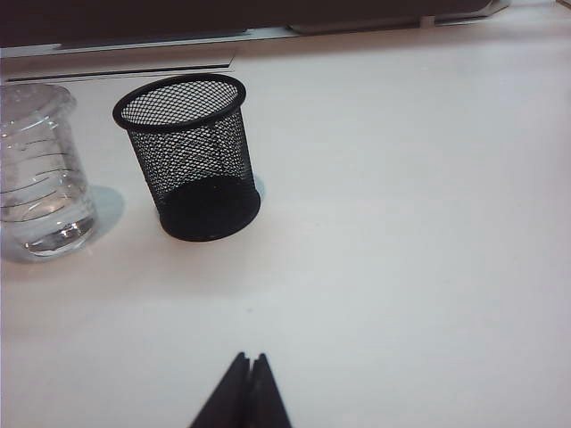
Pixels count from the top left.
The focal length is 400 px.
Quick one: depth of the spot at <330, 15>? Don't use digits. seventy centimetres
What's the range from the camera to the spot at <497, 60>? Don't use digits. fifty-six centimetres
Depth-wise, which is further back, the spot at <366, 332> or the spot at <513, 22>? the spot at <513, 22>
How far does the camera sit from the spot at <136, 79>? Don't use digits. sixty-one centimetres
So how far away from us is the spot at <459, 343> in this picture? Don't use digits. twenty-three centimetres
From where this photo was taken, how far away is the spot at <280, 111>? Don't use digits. forty-eight centimetres
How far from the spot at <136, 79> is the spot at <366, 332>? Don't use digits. fifty-four centimetres
